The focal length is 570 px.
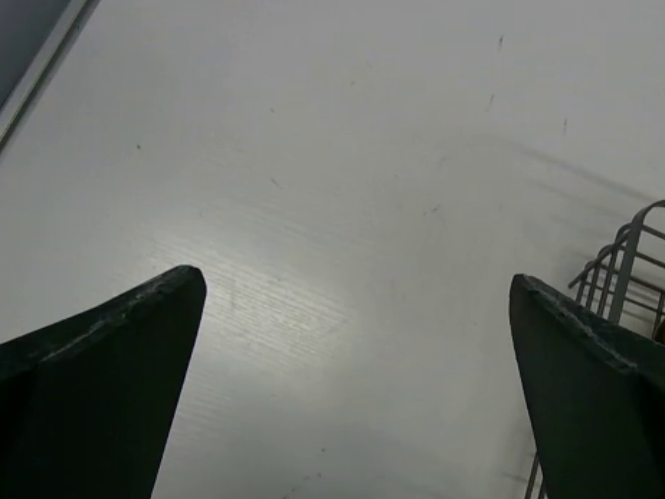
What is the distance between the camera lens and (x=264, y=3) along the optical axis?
43.3 cm

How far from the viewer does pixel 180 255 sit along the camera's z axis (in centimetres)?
38.7

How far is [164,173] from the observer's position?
39.8cm

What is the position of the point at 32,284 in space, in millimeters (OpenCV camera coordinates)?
(-191, 22, 376)

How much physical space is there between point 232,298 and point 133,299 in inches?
10.42

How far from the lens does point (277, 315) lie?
0.38m

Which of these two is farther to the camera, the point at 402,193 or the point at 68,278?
the point at 402,193

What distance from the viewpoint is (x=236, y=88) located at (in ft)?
1.36

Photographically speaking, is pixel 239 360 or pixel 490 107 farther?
pixel 490 107

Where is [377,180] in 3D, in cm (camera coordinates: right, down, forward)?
(3.4, -5.1, 41.1)

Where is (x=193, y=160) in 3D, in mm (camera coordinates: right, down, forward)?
(-97, -63, 402)

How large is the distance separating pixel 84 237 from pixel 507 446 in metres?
0.31

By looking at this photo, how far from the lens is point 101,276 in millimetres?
380

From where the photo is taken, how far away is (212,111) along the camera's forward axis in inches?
16.18

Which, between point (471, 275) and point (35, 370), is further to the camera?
point (471, 275)

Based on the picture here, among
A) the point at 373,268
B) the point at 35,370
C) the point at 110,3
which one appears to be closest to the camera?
the point at 35,370

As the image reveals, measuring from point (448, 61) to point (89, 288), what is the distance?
0.31m

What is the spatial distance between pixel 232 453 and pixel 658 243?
0.34 m

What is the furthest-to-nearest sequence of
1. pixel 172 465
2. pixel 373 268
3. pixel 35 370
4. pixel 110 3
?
pixel 110 3
pixel 373 268
pixel 172 465
pixel 35 370

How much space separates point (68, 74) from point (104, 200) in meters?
0.10

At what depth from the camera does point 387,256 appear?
0.40 m

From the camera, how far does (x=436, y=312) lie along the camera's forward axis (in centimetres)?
39.3

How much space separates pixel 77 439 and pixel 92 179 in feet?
1.09
